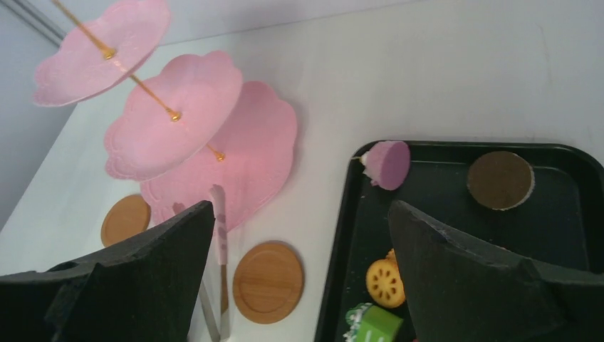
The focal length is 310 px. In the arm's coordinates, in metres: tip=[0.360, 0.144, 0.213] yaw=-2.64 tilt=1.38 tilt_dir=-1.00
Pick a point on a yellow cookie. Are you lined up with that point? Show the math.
Yellow cookie: pixel (385, 283)
Going straight down, the gripper lands at: (368, 270)
Offset right in the image ≈ 0.016 m
Offset up in the image ≈ -0.014 m
Image right, in the arm's axes = (cos(yaw), sin(yaw)) = (cos(-2.64), sin(-2.64)) = (-0.877, -0.481)
Image up, in the arm's axes = (-sin(yaw), cos(yaw)) = (0.481, -0.877)
Move = offset right × image right + offset up × image up = 0.016 × (-0.877, -0.481) + (-0.014) × (0.481, -0.877) = (-0.021, 0.005) m
Target = tip + move = (0.360, 0.144) + (-0.021, 0.005) = (0.339, 0.149) m
Length of the move = √((-0.021)² + 0.005²) = 0.022 m
Lined up (within 0.02 m)? 0.022 ≥ 0.02, so no
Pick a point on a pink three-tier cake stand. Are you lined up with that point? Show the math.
Pink three-tier cake stand: pixel (202, 131)
Going straight down, the gripper lands at: (368, 270)
Offset right in the image ≈ -0.157 m
Offset up in the image ≈ 0.146 m
Image right, in the arm's axes = (cos(yaw), sin(yaw)) = (cos(-2.64), sin(-2.64)) = (-0.877, -0.481)
Image up, in the arm's axes = (-sin(yaw), cos(yaw)) = (0.481, -0.877)
Move = offset right × image right + offset up × image up = -0.157 × (-0.877, -0.481) + 0.146 × (0.481, -0.877) = (0.208, -0.053) m
Target = tip + move = (0.360, 0.144) + (0.208, -0.053) = (0.568, 0.091) m
Length of the move = √(0.208² + (-0.053)²) = 0.215 m
Lined up (within 0.02 m)? 0.215 ≥ 0.02, so no
